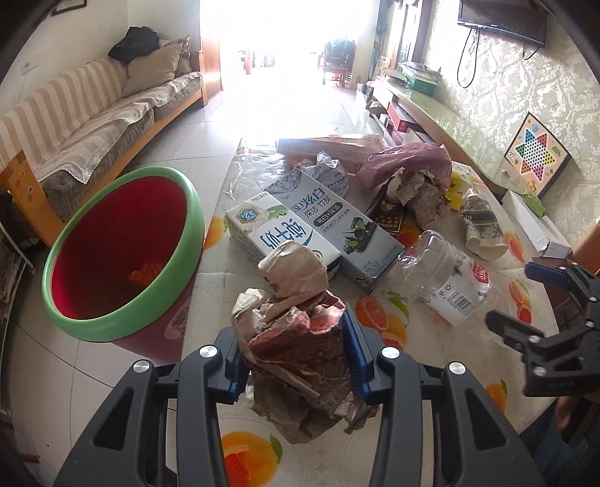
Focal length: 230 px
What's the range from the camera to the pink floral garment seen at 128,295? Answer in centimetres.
I can't spot any pink floral garment.
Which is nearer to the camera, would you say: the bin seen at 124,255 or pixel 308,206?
pixel 308,206
